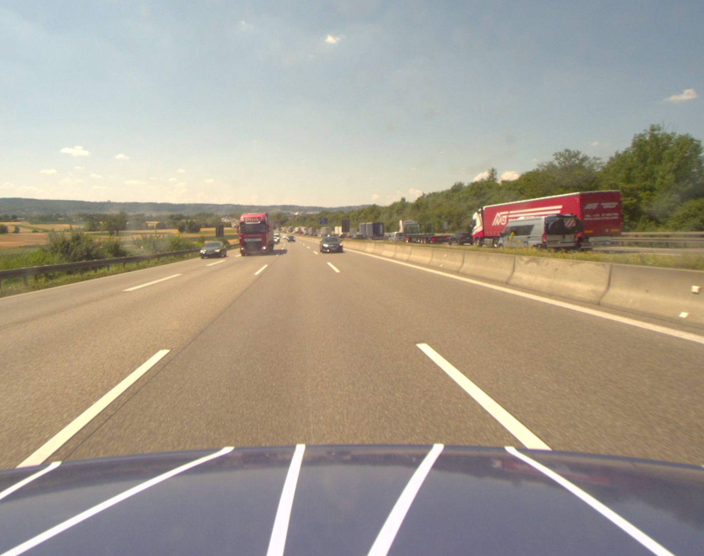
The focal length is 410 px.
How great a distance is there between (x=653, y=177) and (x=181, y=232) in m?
58.9

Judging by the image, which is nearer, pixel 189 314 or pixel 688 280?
pixel 688 280

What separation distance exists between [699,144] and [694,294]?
62.5m

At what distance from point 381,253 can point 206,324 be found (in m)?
22.4

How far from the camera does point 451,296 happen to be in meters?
10.9

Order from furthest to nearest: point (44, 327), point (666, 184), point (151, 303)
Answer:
point (666, 184) > point (151, 303) > point (44, 327)

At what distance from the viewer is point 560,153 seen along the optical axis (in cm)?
5706

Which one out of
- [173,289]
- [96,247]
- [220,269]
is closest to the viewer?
[173,289]

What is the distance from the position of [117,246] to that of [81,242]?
4228 millimetres

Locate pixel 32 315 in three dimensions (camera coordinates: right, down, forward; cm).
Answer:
(-785, 94, 914)

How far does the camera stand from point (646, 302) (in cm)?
775

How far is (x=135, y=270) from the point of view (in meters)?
21.9

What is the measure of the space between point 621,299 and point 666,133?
63.1 m

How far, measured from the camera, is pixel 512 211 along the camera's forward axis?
35776 mm

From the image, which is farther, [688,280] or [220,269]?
[220,269]

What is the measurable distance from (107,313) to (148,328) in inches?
102

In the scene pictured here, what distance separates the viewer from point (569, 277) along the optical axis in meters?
9.68

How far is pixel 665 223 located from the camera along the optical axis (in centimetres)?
4929

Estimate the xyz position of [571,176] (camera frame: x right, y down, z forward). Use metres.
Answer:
(30.78, -14.80, 62.05)

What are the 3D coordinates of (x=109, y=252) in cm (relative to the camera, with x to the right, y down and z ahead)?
(-2029, -209, 3137)

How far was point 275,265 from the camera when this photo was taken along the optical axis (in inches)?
912

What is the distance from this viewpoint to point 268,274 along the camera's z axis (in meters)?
17.8
